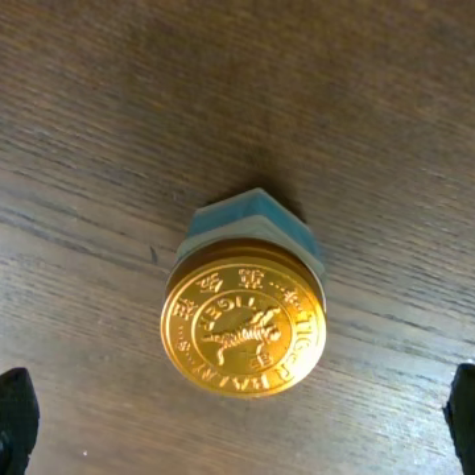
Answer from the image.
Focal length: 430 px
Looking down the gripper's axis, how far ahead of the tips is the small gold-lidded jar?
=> Roughly 0.009m ahead of the tips.
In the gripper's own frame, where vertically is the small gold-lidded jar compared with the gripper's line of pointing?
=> 0.008m up in the tool frame.
